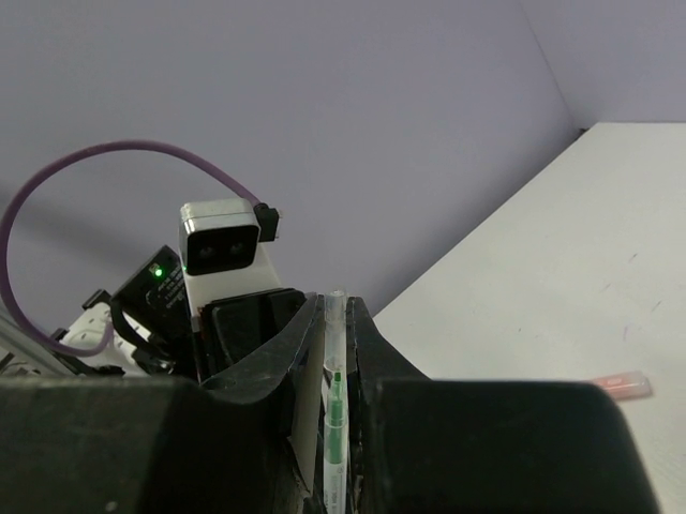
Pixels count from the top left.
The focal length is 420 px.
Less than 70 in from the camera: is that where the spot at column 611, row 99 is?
yes
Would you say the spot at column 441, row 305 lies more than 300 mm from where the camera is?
yes
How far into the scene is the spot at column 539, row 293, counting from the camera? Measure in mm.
583
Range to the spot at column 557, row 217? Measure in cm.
67.6
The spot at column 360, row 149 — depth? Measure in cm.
75.2
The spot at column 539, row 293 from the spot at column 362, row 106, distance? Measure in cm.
42.3
